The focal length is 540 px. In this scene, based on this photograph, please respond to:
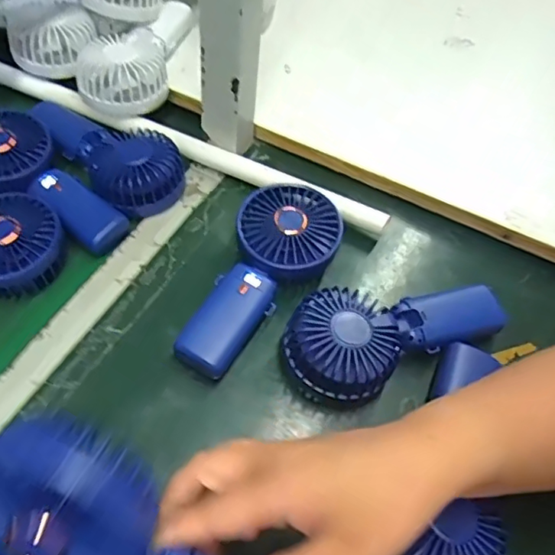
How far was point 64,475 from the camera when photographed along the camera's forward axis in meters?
0.210

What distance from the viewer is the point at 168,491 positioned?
0.909 ft

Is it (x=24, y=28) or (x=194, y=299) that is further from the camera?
(x=24, y=28)

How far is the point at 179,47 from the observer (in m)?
0.605

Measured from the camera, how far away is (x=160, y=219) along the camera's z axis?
1.664 feet

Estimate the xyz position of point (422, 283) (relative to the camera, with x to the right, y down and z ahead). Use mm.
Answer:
(131, 6, 503)

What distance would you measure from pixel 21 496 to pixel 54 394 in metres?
0.186

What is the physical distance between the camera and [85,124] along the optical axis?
53.8 centimetres

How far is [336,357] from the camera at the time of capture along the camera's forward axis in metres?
0.392

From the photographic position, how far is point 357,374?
392mm

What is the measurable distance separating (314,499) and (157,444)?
0.548 ft

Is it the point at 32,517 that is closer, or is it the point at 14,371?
the point at 32,517

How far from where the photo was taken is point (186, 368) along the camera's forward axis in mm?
415

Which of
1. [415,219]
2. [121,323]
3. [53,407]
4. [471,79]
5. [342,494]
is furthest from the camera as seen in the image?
[471,79]

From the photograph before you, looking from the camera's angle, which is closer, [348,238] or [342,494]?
[342,494]

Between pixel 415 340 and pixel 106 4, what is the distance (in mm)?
444

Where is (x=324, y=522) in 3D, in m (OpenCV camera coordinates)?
(0.021, 0.111, 0.239)

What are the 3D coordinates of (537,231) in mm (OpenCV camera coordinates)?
(237, -41, 517)

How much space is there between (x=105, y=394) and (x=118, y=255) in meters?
0.137

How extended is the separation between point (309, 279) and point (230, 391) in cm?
12.5

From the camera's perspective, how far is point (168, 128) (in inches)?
21.15

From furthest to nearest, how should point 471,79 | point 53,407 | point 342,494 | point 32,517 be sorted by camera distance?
point 471,79, point 53,407, point 342,494, point 32,517

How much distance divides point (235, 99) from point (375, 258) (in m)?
0.189
